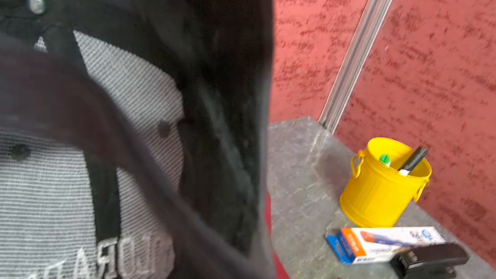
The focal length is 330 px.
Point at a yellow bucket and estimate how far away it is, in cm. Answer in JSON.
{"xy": [379, 192], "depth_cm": 50.1}
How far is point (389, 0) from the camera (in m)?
0.67
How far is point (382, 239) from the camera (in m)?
0.50
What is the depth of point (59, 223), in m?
0.13
